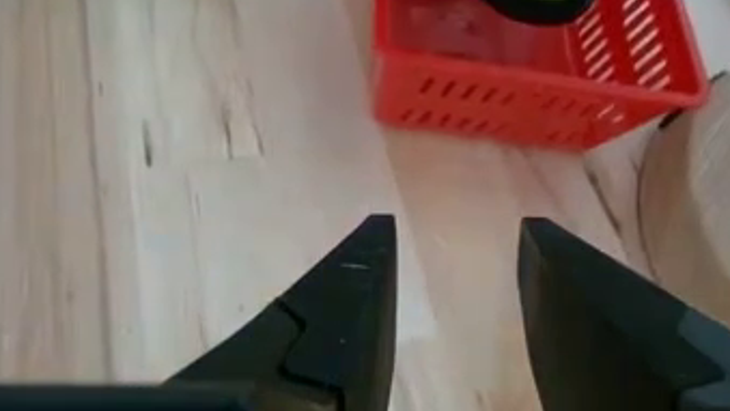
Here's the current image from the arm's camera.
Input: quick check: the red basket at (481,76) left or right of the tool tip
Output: right
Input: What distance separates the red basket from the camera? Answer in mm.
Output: 219 millimeters
